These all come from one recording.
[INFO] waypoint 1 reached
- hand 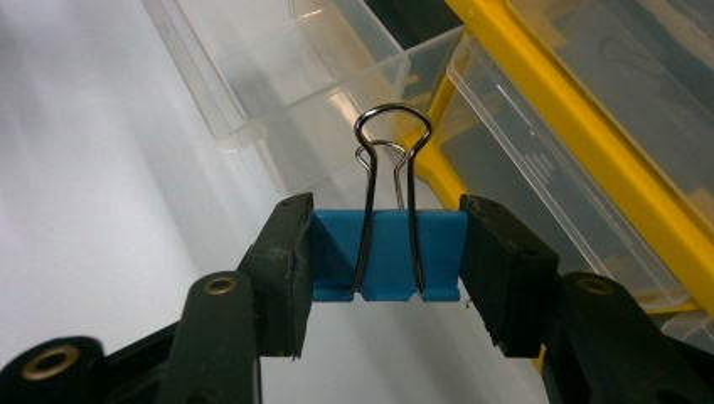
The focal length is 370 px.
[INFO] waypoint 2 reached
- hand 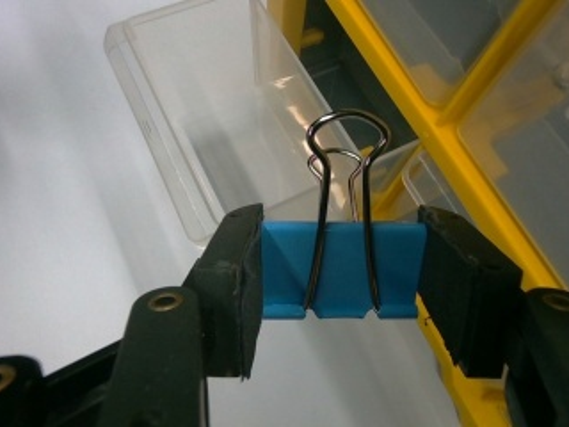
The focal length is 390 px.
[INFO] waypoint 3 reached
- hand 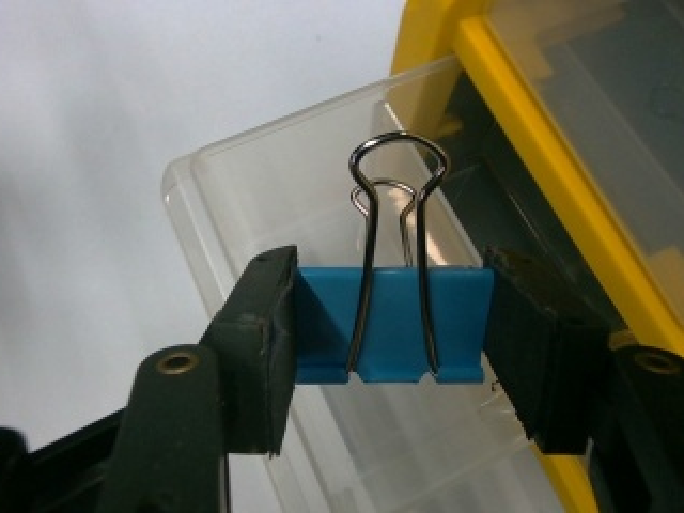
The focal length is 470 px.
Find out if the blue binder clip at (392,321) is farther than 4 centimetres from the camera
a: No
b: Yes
b
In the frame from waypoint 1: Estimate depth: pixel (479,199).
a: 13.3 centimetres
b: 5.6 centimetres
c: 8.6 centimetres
c
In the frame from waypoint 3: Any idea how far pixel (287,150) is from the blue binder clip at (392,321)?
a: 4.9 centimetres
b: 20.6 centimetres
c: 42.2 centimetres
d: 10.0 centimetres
d
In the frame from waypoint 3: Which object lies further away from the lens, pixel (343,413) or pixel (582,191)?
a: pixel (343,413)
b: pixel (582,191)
a
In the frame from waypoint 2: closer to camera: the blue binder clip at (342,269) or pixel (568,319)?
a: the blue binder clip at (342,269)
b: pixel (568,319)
b
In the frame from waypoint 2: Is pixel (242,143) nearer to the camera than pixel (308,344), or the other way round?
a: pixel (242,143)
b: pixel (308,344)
b
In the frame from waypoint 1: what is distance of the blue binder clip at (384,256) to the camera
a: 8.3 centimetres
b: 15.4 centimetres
a
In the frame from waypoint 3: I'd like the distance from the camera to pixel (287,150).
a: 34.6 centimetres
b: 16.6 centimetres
b
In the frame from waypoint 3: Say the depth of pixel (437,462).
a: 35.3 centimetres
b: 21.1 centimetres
b
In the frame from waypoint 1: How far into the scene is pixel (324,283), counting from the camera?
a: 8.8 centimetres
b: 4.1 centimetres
a
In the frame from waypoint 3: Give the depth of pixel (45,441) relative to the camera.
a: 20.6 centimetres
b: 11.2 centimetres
a
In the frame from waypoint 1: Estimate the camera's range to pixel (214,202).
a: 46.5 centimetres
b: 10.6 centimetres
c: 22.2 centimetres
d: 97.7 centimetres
c
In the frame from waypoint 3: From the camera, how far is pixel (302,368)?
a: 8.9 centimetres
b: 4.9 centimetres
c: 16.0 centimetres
a
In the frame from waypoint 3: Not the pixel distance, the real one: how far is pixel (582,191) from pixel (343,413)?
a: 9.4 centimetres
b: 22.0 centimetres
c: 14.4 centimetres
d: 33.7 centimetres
c
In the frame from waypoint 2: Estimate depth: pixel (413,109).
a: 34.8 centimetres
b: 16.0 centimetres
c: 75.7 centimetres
b
